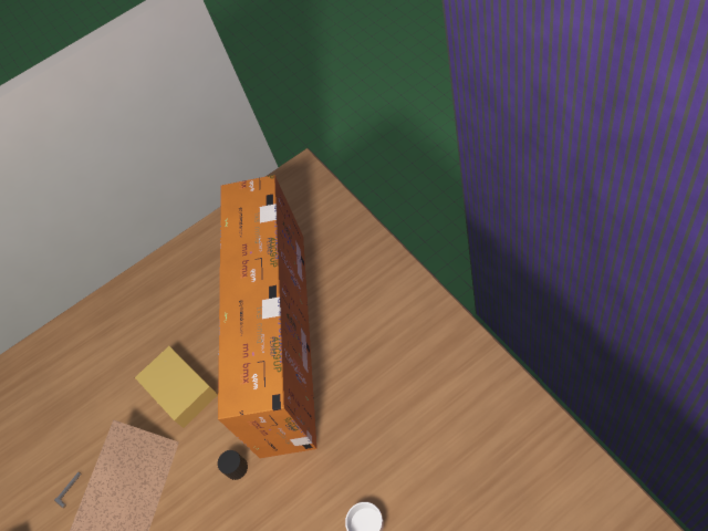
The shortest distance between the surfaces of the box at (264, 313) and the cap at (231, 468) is 0.5 inches.
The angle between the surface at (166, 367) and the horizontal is 0°.
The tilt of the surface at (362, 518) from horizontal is 1°.
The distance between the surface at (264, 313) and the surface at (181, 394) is 5.8 inches.
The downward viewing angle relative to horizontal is 57°.
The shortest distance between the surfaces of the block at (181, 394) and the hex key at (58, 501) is 3.9 inches.
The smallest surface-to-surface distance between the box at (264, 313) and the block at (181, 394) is 1.7 inches.
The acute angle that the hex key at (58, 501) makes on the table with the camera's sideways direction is 55°.
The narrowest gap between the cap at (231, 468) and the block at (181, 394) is 2.4 inches.
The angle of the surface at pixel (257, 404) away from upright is 90°.
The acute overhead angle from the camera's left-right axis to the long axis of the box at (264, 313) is 85°.
